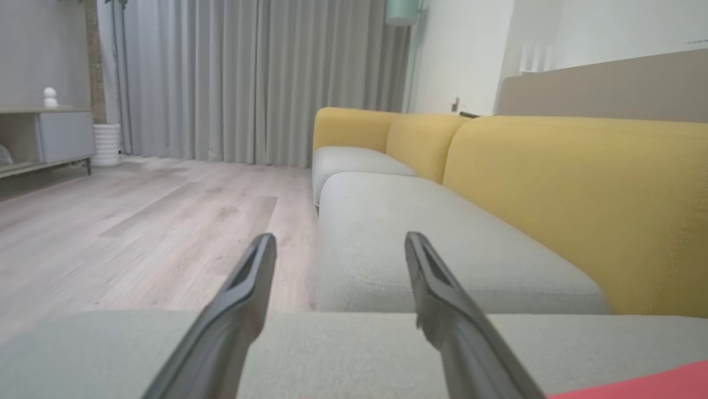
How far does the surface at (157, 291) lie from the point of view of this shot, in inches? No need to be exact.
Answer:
41 inches
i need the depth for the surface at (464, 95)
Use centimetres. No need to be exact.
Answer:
219 centimetres
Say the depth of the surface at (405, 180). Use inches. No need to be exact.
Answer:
57 inches
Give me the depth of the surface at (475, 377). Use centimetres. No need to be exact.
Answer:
6 centimetres
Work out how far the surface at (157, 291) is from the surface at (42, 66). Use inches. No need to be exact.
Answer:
95 inches
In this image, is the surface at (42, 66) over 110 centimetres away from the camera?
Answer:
yes
